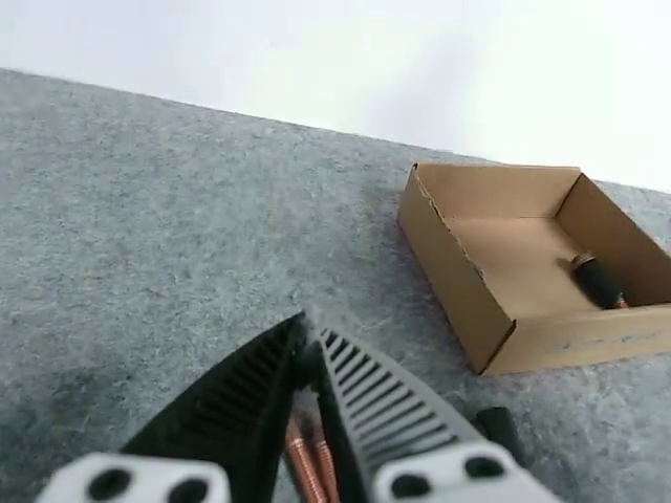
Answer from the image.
Figure out whether the box at (504, 263) or the bolts at (306, 461) is nearer the camera. -> bolts
Along the camera's viewing axis, how much farther is the point at (526, 80) than the point at (113, 414)? [millimeters] -> 200
For this image, determine the depth of the point at (461, 356). [millimeters] -> 282
Which of the point at (95, 202) and the point at (259, 73) is the camera farther from? -> point at (259, 73)
